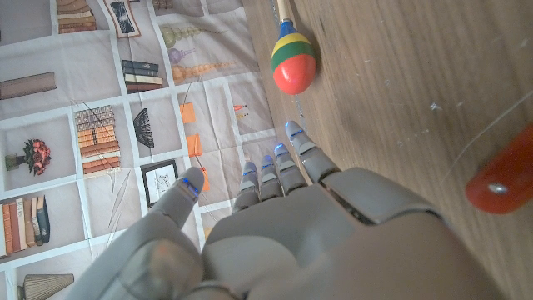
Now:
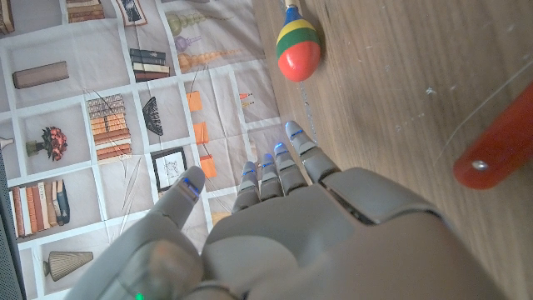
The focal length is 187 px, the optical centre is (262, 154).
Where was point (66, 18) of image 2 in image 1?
[56, 29]
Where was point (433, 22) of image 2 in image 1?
[436, 37]
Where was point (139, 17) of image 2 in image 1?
[132, 29]
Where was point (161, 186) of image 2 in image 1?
[151, 201]
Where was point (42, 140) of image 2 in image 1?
[23, 153]
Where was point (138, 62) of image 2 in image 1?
[130, 73]
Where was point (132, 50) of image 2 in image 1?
[124, 61]
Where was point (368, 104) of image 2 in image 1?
[367, 118]
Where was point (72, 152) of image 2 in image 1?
[56, 165]
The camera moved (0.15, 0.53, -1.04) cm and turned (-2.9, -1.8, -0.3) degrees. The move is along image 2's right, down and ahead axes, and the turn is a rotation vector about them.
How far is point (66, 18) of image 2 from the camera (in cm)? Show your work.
In image 1: (56, 29)
Lens distortion: small, but non-square pixels can throw off triangulation
Depth by eye ≈ 57.0 cm
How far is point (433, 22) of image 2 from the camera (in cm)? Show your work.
In image 1: (436, 37)
Lens distortion: small, but non-square pixels can throw off triangulation
Depth by eye ≈ 10.9 cm
